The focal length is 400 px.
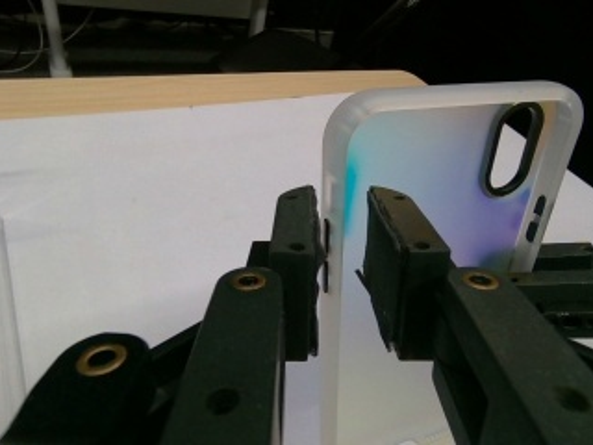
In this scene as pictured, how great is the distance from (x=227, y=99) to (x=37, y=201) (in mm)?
223

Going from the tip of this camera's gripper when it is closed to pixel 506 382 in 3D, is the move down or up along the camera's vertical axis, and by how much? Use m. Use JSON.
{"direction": "down", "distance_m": 0.018}

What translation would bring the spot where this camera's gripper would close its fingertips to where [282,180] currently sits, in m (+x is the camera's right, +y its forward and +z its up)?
(-0.026, 0.221, 0.036)

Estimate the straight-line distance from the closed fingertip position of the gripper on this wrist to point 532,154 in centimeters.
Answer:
6.0

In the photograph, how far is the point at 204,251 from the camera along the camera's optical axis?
0.263 meters

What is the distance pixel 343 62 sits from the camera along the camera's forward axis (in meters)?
0.751

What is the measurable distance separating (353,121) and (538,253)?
0.303 ft

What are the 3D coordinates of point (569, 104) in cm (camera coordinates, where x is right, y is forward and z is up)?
(7.2, 10.2, 3.1)

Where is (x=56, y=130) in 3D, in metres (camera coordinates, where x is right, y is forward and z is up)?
(-0.182, 0.312, 0.070)

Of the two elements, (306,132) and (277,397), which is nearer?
(277,397)

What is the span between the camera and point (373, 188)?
4.20 inches

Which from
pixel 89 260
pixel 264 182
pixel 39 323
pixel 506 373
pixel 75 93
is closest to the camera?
pixel 506 373

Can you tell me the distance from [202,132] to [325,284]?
0.277m

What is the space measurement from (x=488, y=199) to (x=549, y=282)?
0.034 meters

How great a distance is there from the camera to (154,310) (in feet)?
0.742

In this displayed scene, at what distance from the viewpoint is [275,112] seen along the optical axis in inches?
15.99

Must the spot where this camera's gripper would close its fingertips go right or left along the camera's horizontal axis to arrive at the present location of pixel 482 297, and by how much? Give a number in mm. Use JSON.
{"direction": "right", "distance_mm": 17}

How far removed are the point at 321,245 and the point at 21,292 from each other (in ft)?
0.647

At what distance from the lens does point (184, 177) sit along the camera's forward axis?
0.309m

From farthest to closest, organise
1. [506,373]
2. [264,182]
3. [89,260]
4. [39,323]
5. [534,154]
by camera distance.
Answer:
[264,182] → [89,260] → [39,323] → [534,154] → [506,373]

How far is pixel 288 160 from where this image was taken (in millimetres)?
352

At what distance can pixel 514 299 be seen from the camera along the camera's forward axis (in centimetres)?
6.7

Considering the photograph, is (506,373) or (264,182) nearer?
(506,373)

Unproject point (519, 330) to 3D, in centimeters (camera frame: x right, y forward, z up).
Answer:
(3.4, 5.9, -1.6)

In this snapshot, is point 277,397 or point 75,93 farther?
point 75,93

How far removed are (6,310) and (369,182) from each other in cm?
20.1

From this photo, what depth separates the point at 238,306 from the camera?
6.7cm
